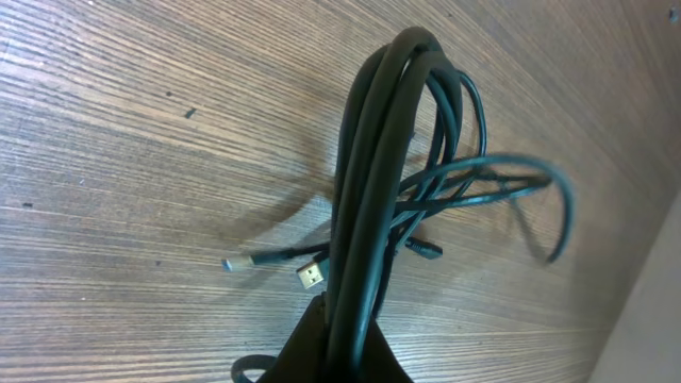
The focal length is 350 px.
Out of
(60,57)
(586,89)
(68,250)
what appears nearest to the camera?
(60,57)

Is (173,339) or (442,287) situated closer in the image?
(173,339)

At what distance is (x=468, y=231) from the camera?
333 mm

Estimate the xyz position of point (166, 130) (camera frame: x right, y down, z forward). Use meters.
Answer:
(-0.089, -0.032, 0.175)

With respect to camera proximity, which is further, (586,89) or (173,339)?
(586,89)

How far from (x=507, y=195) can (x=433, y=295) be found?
0.122 metres

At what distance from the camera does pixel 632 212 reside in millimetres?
551

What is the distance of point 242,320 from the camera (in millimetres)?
229

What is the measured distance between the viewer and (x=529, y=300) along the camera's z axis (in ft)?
1.458

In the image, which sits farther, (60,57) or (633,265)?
(633,265)

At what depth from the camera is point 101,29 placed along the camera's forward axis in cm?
15.1

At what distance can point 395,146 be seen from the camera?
66mm

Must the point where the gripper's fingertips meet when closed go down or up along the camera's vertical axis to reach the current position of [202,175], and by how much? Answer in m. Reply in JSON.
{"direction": "up", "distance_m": 0.043}

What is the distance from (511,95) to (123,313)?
0.336m

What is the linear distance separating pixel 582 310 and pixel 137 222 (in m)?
0.648

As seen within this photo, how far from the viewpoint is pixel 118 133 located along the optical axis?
165 millimetres

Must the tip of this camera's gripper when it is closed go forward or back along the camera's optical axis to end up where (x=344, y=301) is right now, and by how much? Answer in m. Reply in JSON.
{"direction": "back", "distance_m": 0.030}

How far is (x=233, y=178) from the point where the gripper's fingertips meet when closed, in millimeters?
128

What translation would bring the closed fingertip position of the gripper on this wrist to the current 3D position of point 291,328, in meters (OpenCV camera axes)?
(-0.036, 0.066, 0.157)

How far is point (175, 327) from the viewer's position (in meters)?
0.206

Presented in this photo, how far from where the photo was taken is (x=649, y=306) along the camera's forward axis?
64.0 centimetres

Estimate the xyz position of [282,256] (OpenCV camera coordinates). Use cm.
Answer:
(-3.9, 4.3, 23.2)

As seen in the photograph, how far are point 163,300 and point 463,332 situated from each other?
1.032ft

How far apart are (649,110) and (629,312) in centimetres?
41.3

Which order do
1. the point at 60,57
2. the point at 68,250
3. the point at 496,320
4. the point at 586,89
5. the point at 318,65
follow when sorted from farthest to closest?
1. the point at 496,320
2. the point at 586,89
3. the point at 318,65
4. the point at 68,250
5. the point at 60,57

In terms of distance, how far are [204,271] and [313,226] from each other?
0.243 ft

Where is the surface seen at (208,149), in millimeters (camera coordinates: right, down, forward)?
(-73, -24, 188)
